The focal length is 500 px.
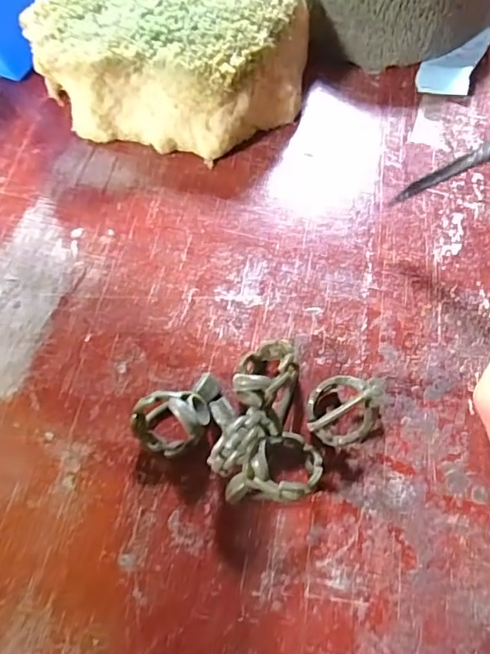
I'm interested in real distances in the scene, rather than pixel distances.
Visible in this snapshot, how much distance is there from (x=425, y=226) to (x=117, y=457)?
15.4 centimetres

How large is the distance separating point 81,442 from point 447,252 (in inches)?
6.41

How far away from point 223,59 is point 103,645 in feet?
0.714

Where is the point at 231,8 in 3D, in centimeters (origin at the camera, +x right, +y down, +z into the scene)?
(-0.4, -13.5, 21.1)

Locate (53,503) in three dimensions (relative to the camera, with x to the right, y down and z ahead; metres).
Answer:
(-0.066, 0.063, 0.194)

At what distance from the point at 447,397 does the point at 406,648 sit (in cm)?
8.3

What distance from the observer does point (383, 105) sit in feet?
0.760

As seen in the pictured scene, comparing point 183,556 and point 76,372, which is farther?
point 76,372

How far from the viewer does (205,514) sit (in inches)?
7.14

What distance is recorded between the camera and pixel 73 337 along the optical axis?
0.712ft

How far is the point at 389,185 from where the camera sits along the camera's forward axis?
215 mm

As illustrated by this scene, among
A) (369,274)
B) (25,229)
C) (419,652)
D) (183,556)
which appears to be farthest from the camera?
(25,229)

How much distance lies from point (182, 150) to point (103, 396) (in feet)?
0.383

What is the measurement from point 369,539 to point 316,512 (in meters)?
0.020

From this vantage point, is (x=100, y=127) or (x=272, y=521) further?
(x=100, y=127)

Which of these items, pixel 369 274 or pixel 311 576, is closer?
pixel 311 576

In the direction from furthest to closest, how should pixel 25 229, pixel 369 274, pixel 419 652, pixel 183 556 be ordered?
1. pixel 25 229
2. pixel 369 274
3. pixel 183 556
4. pixel 419 652

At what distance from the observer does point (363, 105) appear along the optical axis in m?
0.236

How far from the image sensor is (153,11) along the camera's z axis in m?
0.218

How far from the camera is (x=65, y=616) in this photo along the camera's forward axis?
0.179 meters

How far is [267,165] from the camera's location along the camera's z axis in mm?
232

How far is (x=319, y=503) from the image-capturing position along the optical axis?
0.573ft

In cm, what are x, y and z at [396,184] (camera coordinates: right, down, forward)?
(6.9, -6.4, 21.5)
